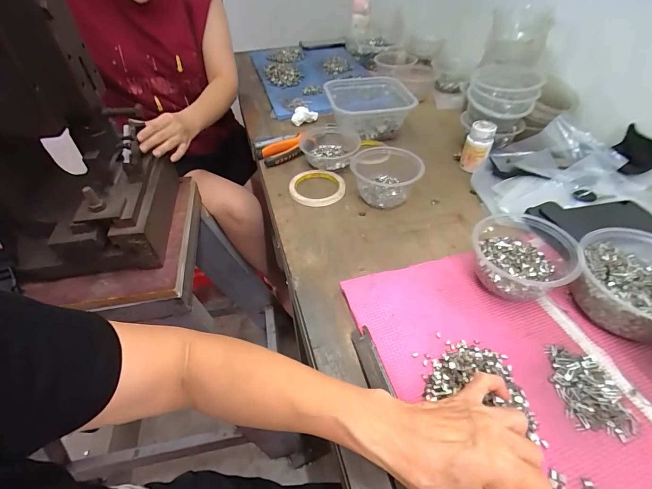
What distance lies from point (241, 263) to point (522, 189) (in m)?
0.66

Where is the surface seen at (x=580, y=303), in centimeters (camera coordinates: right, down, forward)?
(29.3, 6.8, 38.4)

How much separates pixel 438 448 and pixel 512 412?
81 millimetres

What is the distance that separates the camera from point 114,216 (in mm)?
458

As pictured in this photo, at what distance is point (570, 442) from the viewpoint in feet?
0.99

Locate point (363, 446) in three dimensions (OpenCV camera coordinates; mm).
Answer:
(28, 152, 251)

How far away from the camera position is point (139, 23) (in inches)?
28.86

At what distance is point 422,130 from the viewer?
755mm

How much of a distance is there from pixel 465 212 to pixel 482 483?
0.41 metres

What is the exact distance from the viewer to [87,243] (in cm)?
45.3

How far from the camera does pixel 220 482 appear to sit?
0.46 meters

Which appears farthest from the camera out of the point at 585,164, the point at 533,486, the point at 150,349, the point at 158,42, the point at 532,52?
the point at 158,42

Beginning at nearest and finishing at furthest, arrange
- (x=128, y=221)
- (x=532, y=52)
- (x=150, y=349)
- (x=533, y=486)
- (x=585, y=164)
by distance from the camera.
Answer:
(x=533, y=486), (x=150, y=349), (x=128, y=221), (x=585, y=164), (x=532, y=52)

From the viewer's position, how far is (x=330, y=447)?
902 mm

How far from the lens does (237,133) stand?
904mm

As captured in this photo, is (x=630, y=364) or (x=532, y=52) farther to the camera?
(x=532, y=52)

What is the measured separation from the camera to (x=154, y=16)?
712mm

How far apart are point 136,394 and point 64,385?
0.06 metres

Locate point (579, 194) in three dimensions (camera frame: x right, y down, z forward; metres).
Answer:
(0.405, -0.080, 0.532)

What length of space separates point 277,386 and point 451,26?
3.506 feet

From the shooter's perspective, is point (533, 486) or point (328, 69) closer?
point (533, 486)

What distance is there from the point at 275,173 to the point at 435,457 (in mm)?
513

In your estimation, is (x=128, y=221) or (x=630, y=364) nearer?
(x=630, y=364)
